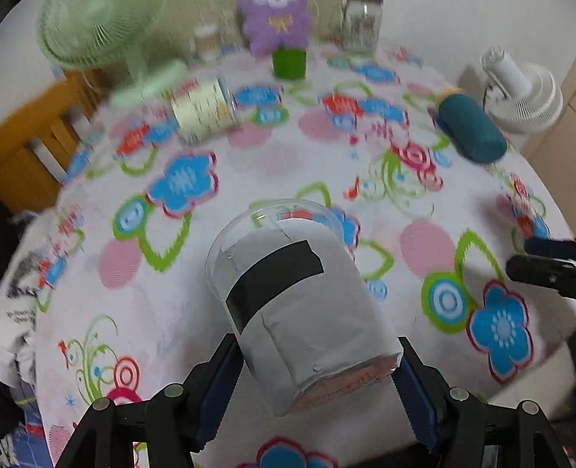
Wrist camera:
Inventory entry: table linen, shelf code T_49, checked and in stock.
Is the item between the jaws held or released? Held
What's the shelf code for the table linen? The shelf code is T_49.
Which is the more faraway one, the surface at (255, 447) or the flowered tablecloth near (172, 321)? flowered tablecloth near (172, 321)
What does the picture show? A black gripper holds a pale object with a dark patch above a table covered in a colourful floral cloth, with several other items around the edges.
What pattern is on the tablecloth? It has blue, red and pink flowers with green curling stems on a pale background.
